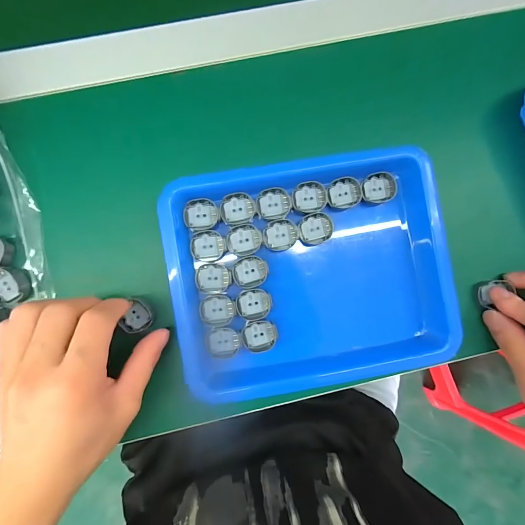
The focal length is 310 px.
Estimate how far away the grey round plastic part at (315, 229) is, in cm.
25.8
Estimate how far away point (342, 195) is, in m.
0.26
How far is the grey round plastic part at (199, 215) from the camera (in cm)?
25.2
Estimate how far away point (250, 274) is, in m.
0.25
